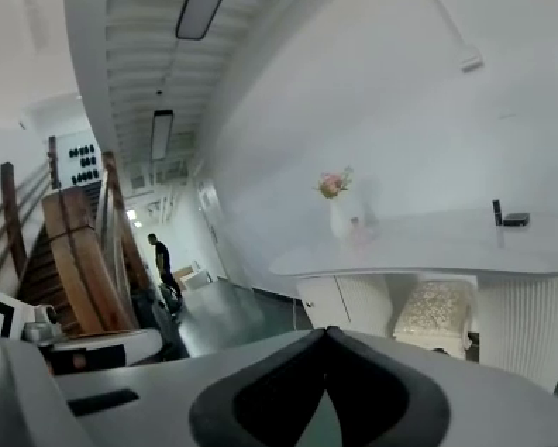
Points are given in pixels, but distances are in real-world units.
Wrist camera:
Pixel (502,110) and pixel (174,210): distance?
17.0 ft
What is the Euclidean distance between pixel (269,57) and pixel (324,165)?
3.1 ft
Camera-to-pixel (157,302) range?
6.4 ft
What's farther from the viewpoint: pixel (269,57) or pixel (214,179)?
pixel (214,179)
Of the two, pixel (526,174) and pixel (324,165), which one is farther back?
pixel (324,165)
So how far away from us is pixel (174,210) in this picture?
15.1 ft
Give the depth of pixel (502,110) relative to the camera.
1.4 ft
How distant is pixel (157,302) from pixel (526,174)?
9.0 ft
